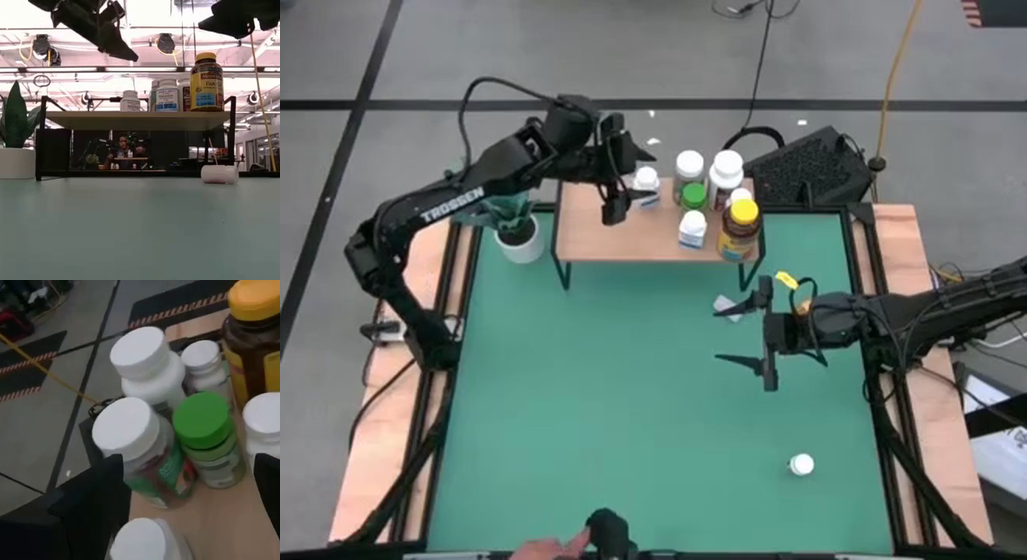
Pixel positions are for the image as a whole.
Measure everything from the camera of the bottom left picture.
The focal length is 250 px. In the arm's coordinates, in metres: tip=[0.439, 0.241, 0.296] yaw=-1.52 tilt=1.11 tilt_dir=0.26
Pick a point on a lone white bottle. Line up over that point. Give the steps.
Lone white bottle: at (142, 541)
Going straight down, the gripper lands at: (246, 551)
Offset right in the image ≈ -0.056 m
Offset up in the image ≈ -0.007 m (as if seen from straight overhead; perspective puts the point's pixel above the landing spot)
Image right, in the arm's axes = (cos(yaw), sin(yaw)) = (cos(-1.52), sin(-1.52)) = (0.051, -0.999)
Image up, in the arm's axes = (-sin(yaw), cos(yaw)) = (0.999, 0.051)
Move = offset right × image right + offset up × image up = -0.056 × (0.051, -0.999) + (-0.007) × (0.999, 0.051) = (-0.010, 0.056) m
Target = tip + move = (0.439, 0.241) + (-0.010, 0.056) = (0.429, 0.297) m
Distance to move = √((-0.010)² + 0.056²) = 0.057 m
Lined up already (within 0.02 m)? 0.057 ≥ 0.02, so no
